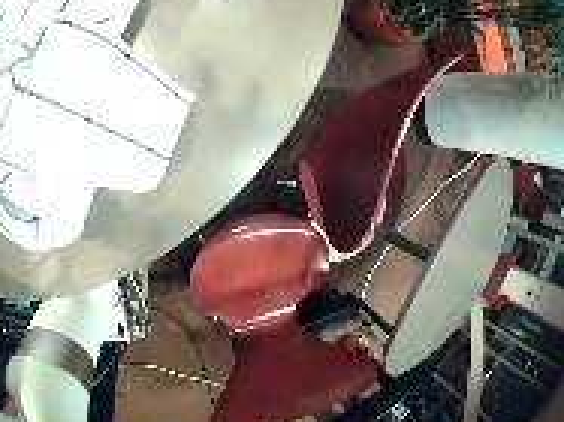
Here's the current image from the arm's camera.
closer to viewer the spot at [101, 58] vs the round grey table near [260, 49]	The spot at [101, 58]
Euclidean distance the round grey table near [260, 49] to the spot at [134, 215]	219 millimeters
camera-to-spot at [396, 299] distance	2098 millimeters
